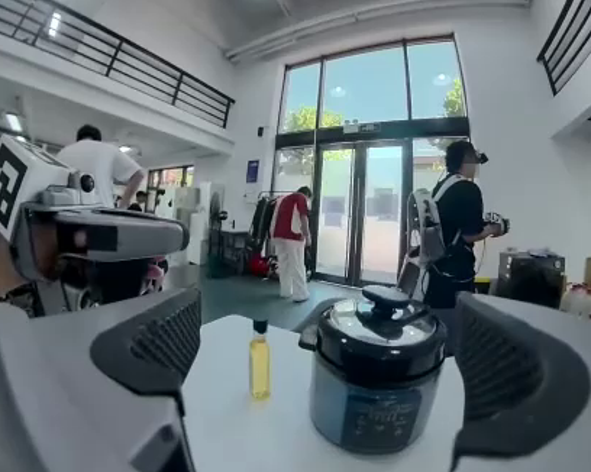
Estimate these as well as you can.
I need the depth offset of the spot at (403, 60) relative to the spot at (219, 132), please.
-169 centimetres
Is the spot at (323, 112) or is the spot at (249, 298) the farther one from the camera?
the spot at (323, 112)
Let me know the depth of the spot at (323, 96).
404 centimetres
